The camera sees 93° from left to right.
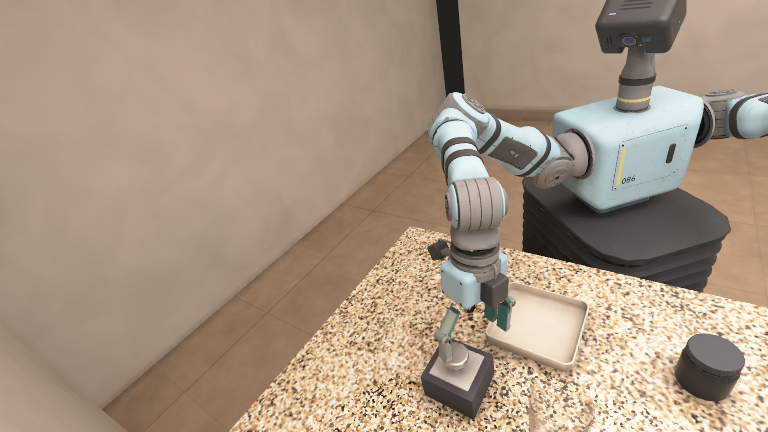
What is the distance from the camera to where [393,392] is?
644mm

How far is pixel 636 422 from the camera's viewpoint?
53.3 centimetres

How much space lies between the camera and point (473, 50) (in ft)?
11.89

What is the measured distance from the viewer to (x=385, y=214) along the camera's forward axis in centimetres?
277.8

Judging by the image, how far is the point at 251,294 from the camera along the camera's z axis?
7.643ft

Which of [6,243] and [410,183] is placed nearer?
[6,243]

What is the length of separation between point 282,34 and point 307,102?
17.47 inches

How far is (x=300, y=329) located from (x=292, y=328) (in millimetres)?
51

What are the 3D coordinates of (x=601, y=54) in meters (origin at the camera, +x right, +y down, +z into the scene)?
(1.814, -1.347, 3.061)

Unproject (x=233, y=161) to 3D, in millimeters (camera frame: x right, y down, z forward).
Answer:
(-893, -323, 2178)

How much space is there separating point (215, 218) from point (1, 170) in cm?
90.6

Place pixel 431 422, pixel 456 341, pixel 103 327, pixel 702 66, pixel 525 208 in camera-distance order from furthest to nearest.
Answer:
pixel 702 66
pixel 103 327
pixel 525 208
pixel 456 341
pixel 431 422

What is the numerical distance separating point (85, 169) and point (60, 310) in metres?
0.64

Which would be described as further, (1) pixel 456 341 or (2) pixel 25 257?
(2) pixel 25 257

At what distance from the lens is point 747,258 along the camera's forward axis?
1.81 metres

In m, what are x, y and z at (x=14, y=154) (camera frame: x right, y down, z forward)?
(-1.430, -0.238, 1.421)

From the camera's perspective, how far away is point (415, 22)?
343.4cm

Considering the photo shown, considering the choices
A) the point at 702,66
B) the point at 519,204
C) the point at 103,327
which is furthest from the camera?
the point at 702,66

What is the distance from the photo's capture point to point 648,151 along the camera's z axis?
790 millimetres

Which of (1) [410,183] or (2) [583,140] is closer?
(2) [583,140]

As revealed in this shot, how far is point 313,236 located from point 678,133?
2286mm

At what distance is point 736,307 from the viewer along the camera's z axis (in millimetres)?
647

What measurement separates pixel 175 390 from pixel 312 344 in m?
1.53
